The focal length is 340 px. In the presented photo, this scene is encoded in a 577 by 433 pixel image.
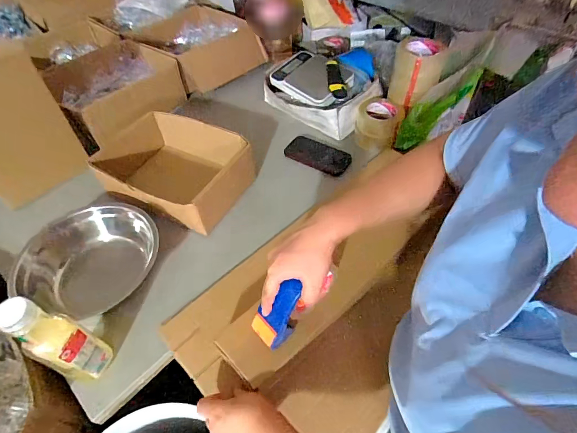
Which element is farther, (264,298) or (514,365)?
(264,298)

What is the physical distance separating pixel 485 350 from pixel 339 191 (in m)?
0.59

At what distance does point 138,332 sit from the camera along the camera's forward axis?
586mm

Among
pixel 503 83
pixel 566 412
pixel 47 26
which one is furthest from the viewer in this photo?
pixel 47 26

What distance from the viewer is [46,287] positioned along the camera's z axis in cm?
59.8

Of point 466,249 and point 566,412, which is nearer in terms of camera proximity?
point 566,412

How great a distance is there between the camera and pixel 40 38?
1.22 m

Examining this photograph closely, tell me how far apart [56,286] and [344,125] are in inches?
27.87

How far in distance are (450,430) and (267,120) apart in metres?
0.89

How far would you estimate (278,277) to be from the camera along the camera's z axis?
0.44 meters

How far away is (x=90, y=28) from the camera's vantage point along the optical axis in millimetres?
1268

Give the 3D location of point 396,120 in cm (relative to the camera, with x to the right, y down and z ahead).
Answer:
(26.6, -23.6, 84.3)

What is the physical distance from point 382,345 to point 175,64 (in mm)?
936

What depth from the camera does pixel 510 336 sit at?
23.6 centimetres

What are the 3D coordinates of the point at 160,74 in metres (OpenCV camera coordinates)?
(-0.371, -0.412, 1.000)

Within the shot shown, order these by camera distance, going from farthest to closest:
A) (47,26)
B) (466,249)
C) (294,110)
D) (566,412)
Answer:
(47,26), (294,110), (466,249), (566,412)

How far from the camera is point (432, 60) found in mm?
767

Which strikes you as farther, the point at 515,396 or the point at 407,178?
the point at 407,178

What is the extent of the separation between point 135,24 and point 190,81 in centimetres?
48.4

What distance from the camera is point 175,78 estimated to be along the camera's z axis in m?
1.02

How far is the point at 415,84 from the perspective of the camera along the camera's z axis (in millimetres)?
799

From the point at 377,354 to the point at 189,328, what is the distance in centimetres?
31.9

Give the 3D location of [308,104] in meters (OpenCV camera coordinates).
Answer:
(0.050, -0.286, 0.876)
